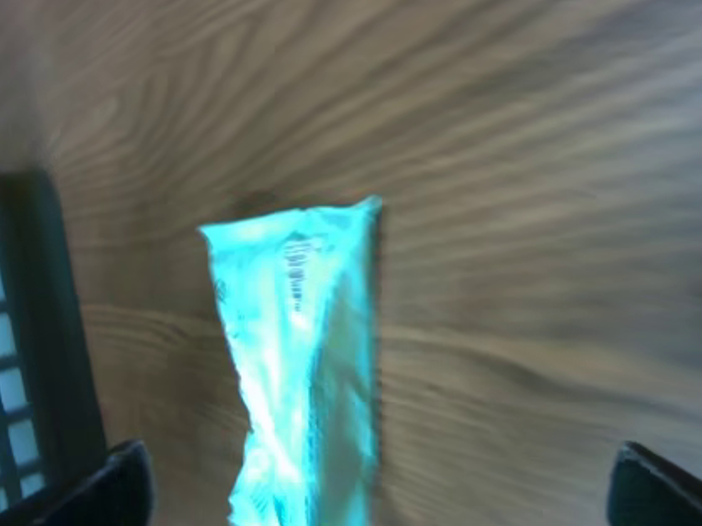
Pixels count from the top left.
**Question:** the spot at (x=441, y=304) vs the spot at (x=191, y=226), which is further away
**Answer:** the spot at (x=191, y=226)

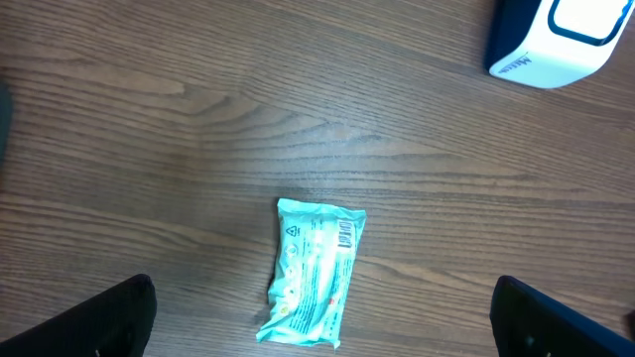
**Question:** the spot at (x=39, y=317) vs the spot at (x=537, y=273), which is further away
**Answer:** the spot at (x=537, y=273)

